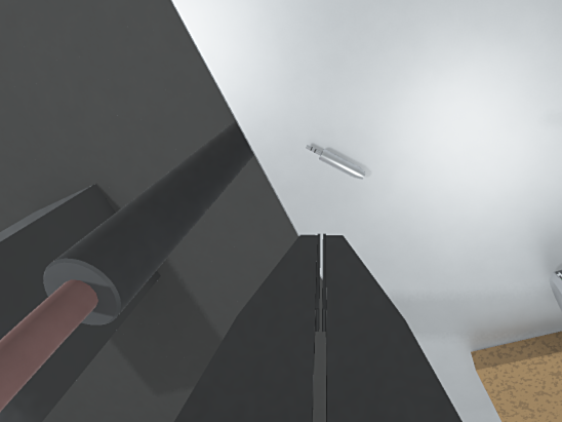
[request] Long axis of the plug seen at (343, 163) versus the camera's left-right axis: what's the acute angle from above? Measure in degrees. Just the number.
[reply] 24
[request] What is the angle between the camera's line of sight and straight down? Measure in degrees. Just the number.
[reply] 32
